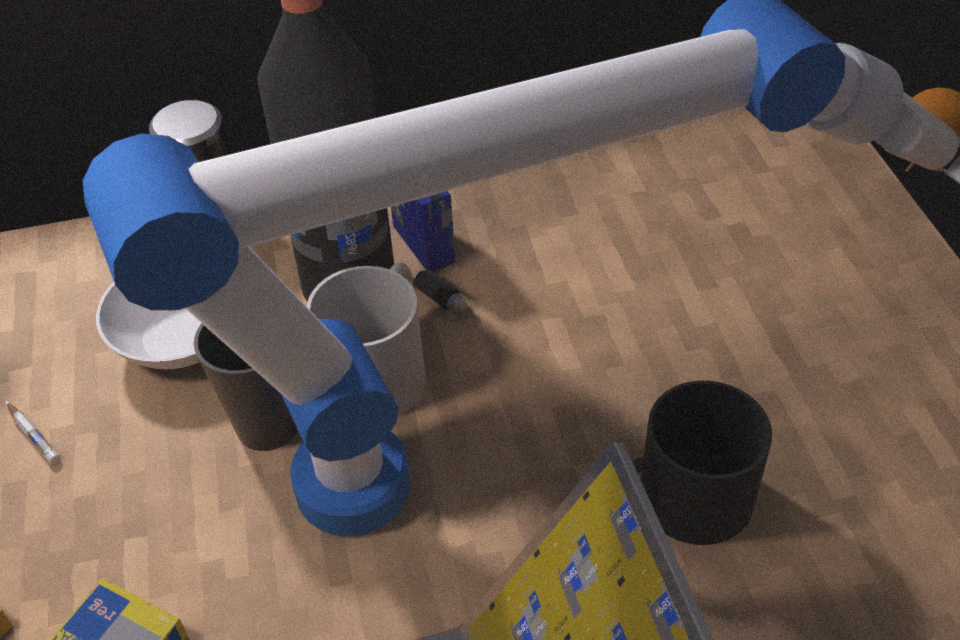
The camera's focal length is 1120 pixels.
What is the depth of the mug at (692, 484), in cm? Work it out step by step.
True size ≈ 12.3 cm
Opposite edges: (678, 540), (720, 382)
Size in pixels = sqrt((720 - 678)^2 + (540 - 382)^2) = 163 px
Depth = focal length * true size / size in pixels = 1120 * 12.3 / 163 = 84.5 cm
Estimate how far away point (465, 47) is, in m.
1.318
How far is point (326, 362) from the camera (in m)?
0.744
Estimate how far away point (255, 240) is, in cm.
64.3
